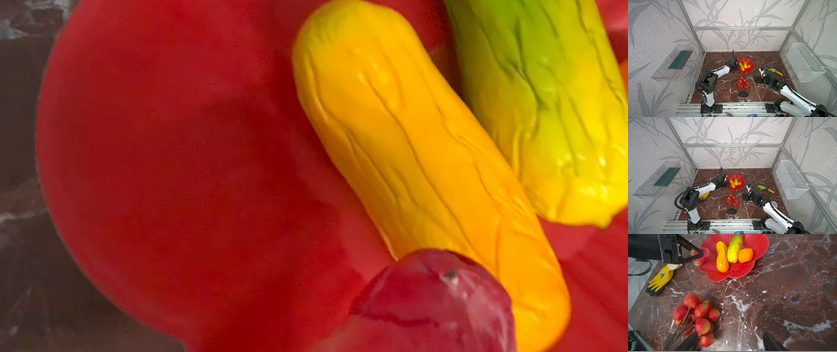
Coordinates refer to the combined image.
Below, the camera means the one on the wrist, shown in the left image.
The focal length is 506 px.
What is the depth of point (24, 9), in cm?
15.8
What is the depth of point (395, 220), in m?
0.15
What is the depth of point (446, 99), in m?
0.15
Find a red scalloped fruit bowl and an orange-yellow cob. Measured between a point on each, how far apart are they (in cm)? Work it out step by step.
Red scalloped fruit bowl: at (216, 80), depth: about 14.7 cm
Orange-yellow cob: at (425, 188), depth: about 14.9 cm
Difference across the image: about 6.8 cm
Depth difference = 14.9 - 14.7 = 0.2 cm
Total distance = sqrt(difference across the image^2 + depth difference^2) = sqrt(6.8^2 + 0.2^2) = 6.8 cm
